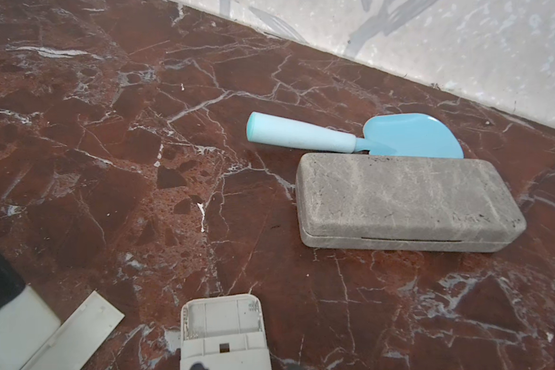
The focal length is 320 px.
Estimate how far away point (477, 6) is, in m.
0.35
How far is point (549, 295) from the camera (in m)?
0.24
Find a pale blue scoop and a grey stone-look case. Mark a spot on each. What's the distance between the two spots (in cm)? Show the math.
Pale blue scoop: pixel (412, 133), depth ≈ 30.9 cm
Grey stone-look case: pixel (372, 202), depth ≈ 23.6 cm
Offset in the image plane ≈ 9.3 cm
Depth offset = 30.9 − 23.6 = 7.3 cm
Distance = √(offset in the image plane² + depth offset²) = √(9.3² + 7.3²) = 11.8 cm
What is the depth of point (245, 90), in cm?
36.6
